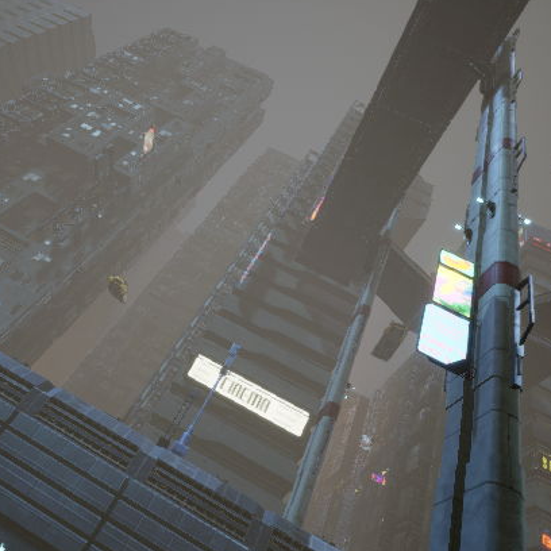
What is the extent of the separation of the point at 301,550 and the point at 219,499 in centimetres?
415

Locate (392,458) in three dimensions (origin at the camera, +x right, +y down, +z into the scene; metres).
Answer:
(11.72, 18.93, 46.03)

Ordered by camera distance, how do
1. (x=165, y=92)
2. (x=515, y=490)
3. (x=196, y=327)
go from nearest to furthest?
(x=515, y=490)
(x=196, y=327)
(x=165, y=92)

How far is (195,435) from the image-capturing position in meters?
31.8

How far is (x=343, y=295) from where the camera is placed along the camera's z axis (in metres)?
47.2

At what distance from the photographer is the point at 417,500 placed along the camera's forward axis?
115 feet

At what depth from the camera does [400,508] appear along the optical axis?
39.1 metres

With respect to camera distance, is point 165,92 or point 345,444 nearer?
point 345,444

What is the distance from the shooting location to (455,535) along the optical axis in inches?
363

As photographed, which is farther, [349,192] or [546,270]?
[546,270]

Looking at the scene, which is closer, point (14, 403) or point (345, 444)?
point (14, 403)

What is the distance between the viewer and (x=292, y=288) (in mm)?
44672

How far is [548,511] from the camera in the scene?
3457 centimetres

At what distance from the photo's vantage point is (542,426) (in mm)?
39834

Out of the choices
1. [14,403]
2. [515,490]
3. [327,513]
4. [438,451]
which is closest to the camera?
[515,490]

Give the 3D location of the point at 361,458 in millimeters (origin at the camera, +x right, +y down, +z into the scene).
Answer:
(10562, 23420, 56473)

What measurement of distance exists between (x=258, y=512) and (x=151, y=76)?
7052cm

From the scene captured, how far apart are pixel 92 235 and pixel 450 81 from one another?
117ft

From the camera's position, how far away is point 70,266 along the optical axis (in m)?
41.4

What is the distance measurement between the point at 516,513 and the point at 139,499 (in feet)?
48.2

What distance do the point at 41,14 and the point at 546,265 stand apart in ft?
296

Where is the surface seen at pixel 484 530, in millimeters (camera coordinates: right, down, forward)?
(3744, 4663, 8329)

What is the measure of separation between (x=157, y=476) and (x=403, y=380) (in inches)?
1689
